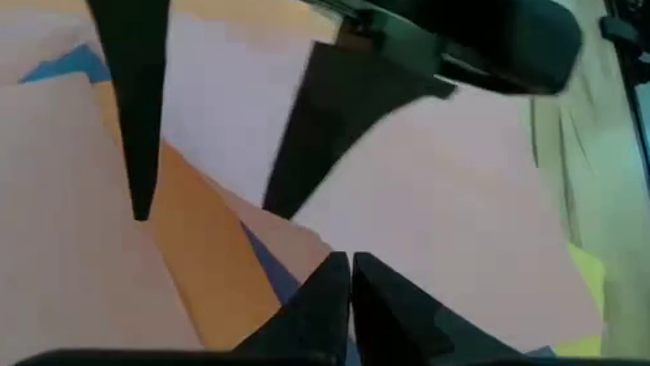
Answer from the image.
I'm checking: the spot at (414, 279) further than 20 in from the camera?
Nope
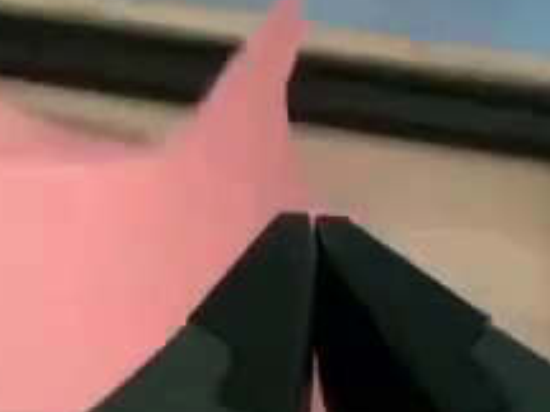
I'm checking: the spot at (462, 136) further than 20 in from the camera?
Nope
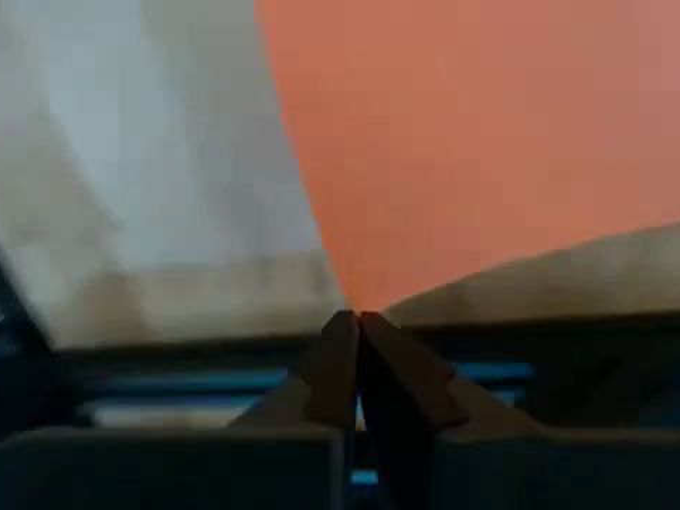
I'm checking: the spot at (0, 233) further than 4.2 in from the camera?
Yep
